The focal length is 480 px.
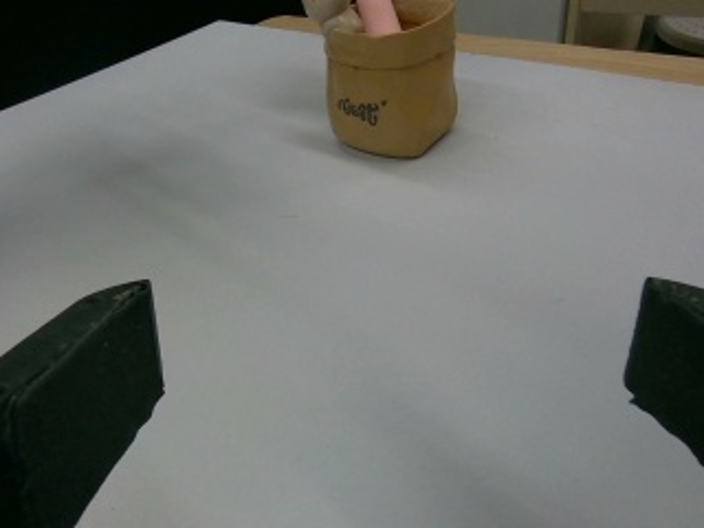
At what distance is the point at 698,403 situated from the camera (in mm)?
73

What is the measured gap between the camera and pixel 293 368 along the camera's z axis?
0.194 metres

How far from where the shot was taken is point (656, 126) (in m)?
0.282

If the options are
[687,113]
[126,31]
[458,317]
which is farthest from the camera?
[126,31]

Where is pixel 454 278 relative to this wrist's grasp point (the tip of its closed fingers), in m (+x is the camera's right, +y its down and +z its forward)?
(0.038, 0.000, 0.105)

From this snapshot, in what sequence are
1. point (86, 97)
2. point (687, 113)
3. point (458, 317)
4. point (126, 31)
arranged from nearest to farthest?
point (458, 317), point (687, 113), point (86, 97), point (126, 31)

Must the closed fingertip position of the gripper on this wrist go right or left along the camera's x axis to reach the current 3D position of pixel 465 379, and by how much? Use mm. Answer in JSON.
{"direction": "right", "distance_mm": 34}

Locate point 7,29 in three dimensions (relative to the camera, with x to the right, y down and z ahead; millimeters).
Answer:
(-451, -307, 618)

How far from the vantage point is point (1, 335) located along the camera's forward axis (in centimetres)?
23.9

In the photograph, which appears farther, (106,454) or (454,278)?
(454,278)

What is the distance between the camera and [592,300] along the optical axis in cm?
19.4

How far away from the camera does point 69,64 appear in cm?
67.0

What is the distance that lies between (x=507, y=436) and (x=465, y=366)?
0.101ft

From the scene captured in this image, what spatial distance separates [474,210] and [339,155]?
10.9 centimetres

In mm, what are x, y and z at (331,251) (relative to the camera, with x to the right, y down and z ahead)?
(-11, -6, 245)

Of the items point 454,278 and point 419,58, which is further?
point 419,58

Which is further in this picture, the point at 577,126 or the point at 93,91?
the point at 93,91

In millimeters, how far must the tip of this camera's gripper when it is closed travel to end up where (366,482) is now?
77

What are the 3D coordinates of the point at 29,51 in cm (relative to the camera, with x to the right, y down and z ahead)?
(-43.5, -28.7, 63.7)

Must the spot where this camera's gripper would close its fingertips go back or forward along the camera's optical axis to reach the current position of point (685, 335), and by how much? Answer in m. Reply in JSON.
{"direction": "back", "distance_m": 0.037}

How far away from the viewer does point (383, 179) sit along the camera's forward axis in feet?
0.948

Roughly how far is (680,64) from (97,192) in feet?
1.480

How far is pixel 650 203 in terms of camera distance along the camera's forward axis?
0.232 m

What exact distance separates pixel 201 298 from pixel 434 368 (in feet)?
0.395

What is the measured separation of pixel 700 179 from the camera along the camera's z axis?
0.784 ft

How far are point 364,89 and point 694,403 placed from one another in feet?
0.794

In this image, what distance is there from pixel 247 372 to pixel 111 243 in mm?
148
